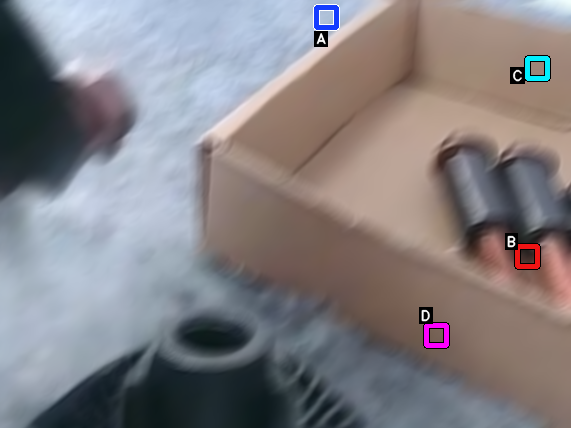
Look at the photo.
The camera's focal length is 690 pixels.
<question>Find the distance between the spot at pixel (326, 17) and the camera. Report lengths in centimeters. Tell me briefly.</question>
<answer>The depth is 37.7 centimetres.</answer>
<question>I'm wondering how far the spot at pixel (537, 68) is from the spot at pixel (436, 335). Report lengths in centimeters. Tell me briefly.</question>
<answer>15.6 centimetres</answer>
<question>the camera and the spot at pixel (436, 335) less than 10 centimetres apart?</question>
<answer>no</answer>
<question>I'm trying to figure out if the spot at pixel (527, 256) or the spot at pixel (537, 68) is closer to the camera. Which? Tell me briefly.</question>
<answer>That would be the spot at pixel (527, 256).</answer>
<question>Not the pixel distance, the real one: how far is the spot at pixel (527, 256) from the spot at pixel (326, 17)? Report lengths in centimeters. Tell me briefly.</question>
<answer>I get 20.1 centimetres.</answer>
